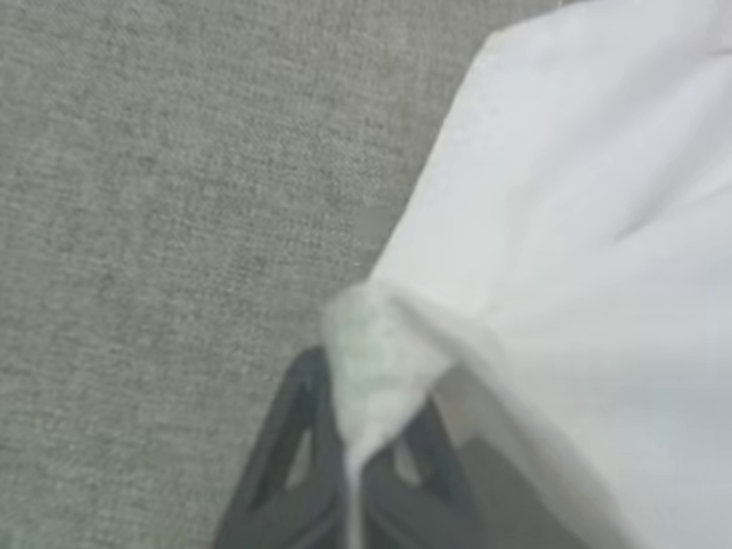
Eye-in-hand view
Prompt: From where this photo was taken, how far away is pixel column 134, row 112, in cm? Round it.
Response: Approximately 15 centimetres.

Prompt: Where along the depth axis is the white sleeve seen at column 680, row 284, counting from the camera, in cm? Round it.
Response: Approximately 15 centimetres.

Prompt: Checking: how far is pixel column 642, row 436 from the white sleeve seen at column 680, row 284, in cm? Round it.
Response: Approximately 3 centimetres.

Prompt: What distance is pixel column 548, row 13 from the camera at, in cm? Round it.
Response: Approximately 18 centimetres.

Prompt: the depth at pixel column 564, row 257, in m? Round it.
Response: Approximately 0.15 metres.

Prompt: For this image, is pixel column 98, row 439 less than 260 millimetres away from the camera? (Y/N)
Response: Y.

